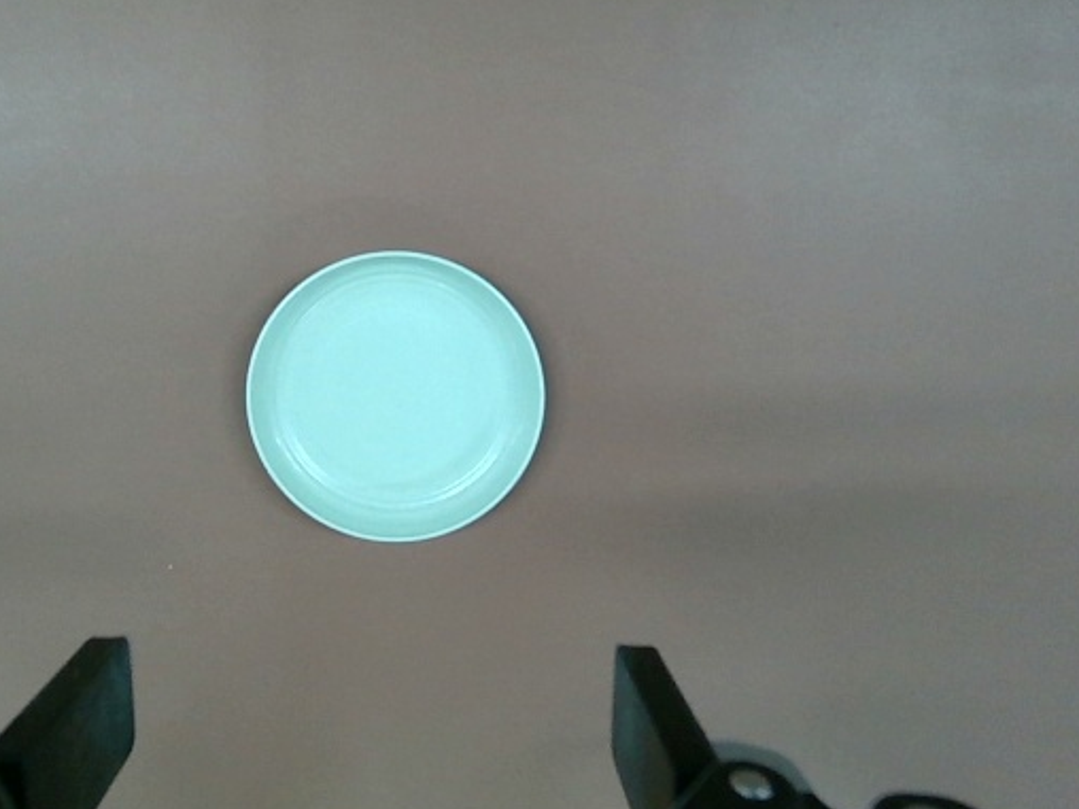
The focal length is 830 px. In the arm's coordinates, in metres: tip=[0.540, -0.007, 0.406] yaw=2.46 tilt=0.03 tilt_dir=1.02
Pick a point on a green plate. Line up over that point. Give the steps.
Green plate: pixel (394, 389)
Going straight down, the gripper lands at: (410, 364)
Gap right in the image ≈ -0.011 m
Gap up in the image ≈ -0.018 m
Image right, in the arm's axes = (cos(yaw), sin(yaw)) = (cos(2.46), sin(2.46)) = (-0.777, 0.630)
Image up, in the arm's axes = (-sin(yaw), cos(yaw)) = (-0.630, -0.777)
Move = gap right · image right + gap up · image up = -0.011 · (-0.777, 0.630) + (-0.018) · (-0.630, -0.777) = (0.020, 0.007) m
New position = tip + move = (0.540, -0.007) + (0.020, 0.007) = (0.560, 0.000) m
Length of the move = √(0.020² + 0.007²) = 0.021 m
Lined up already (within 0.02 m)? 0.021 ≥ 0.02, so no
